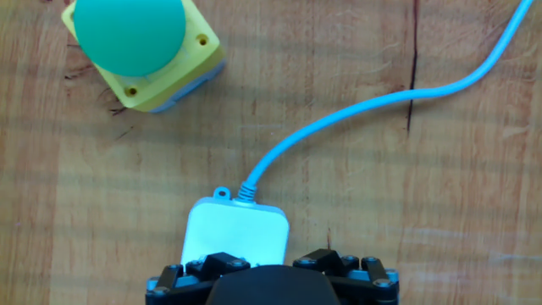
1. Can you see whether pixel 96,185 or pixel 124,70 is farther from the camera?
pixel 96,185
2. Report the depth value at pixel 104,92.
approx. 0.296 m
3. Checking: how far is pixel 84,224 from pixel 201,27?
approx. 0.181 m
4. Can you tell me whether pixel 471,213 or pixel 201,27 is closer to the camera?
pixel 201,27
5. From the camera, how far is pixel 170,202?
approx. 0.304 m
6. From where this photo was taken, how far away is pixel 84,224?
approx. 0.300 m
